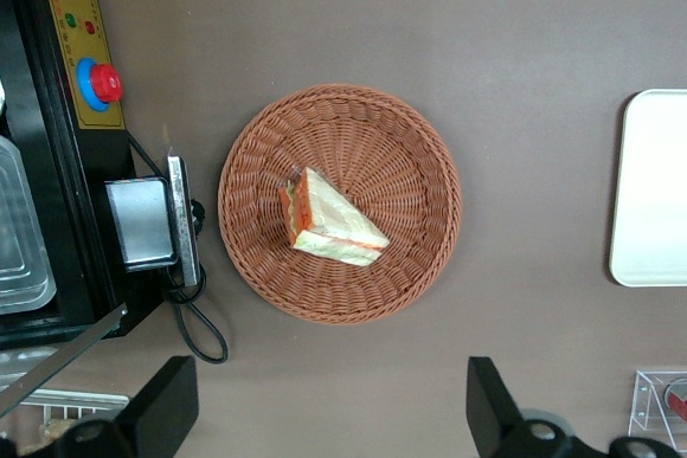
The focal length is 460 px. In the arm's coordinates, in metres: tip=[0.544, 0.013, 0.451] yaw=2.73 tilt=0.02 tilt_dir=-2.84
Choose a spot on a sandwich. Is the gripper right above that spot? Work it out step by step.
Sandwich: at (334, 223)
Where the gripper would land: (352, 210)
Offset right in the image ≈ -0.019 m
Offset up in the image ≈ -0.007 m
Image right, in the arm's axes = (cos(yaw), sin(yaw)) = (cos(2.73), sin(2.73)) = (-0.916, 0.400)
Image up, in the arm's axes = (-sin(yaw), cos(yaw)) = (-0.400, -0.916)
Move = offset right × image right + offset up × image up = -0.019 × (-0.916, 0.400) + (-0.007) × (-0.400, -0.916) = (0.020, -0.001) m
Goal = tip + move = (0.544, 0.013) + (0.020, -0.001) = (0.564, 0.012) m
Distance to move = √(0.020² + (-0.001)²) = 0.02002 m
Lined up (within 0.02 m)? 0.02002 ≥ 0.02, so no
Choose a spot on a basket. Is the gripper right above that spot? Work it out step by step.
Basket: at (415, 152)
Where the gripper would land: (352, 210)
Offset right in the image ≈ 0.078 m
Offset up in the image ≈ 0.068 m
Image right, in the arm's axes = (cos(yaw), sin(yaw)) = (cos(2.73), sin(2.73)) = (-0.916, 0.400)
Image up, in the arm's axes = (-sin(yaw), cos(yaw)) = (-0.400, -0.916)
Move = offset right × image right + offset up × image up = 0.078 × (-0.916, 0.400) + 0.068 × (-0.400, -0.916) = (-0.099, -0.031) m
Goal = tip + move = (0.544, 0.013) + (-0.099, -0.031) = (0.445, -0.018) m
Distance to move = √((-0.099)² + (-0.031)²) = 0.104 m
Lined up (within 0.02 m)? 0.104 ≥ 0.02, so no
